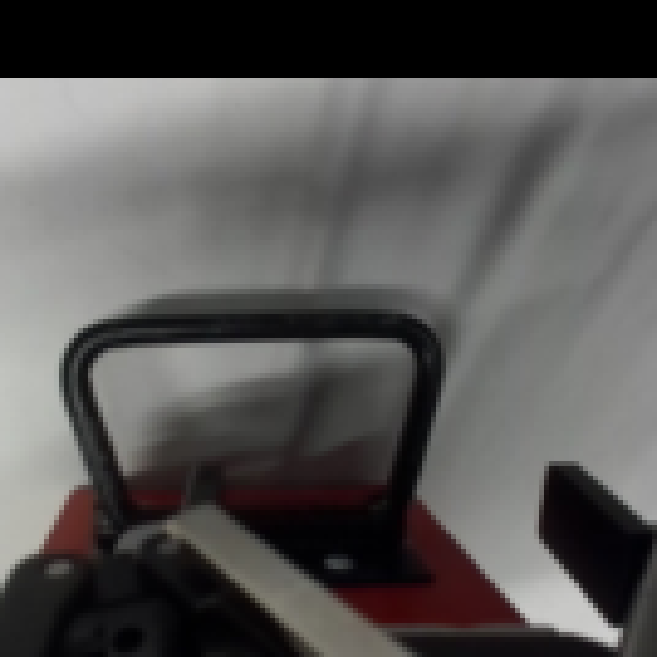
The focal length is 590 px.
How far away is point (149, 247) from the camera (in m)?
0.179

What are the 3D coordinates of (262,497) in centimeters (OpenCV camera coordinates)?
(-2.2, 5.6, 19.1)

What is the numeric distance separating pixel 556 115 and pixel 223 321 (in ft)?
0.394

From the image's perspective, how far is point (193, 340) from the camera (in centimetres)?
17.3

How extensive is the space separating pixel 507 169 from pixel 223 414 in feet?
0.392

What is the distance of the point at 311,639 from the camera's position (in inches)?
2.94

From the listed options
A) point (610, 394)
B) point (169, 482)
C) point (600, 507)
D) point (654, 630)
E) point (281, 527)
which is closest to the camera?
point (654, 630)

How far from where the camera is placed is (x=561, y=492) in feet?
0.459

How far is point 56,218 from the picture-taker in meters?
0.171

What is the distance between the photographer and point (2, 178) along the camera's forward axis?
0.166m

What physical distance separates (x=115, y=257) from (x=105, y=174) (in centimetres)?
2.4

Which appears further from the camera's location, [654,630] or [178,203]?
[178,203]

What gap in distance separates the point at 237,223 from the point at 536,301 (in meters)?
0.104

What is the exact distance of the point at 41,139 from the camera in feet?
0.546

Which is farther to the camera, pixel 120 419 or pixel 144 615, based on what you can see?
pixel 120 419

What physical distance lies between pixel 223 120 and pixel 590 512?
0.140 metres

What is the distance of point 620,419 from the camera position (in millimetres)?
230

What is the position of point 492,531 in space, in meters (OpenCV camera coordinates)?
(0.063, 0.079, 0.230)

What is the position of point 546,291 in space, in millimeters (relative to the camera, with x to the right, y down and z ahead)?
(73, -12, 212)

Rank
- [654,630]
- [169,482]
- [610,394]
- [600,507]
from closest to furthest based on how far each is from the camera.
1. [654,630]
2. [600,507]
3. [169,482]
4. [610,394]

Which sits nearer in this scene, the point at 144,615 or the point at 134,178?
the point at 144,615

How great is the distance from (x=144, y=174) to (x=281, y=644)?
5.47 inches

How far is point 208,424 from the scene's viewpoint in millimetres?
195
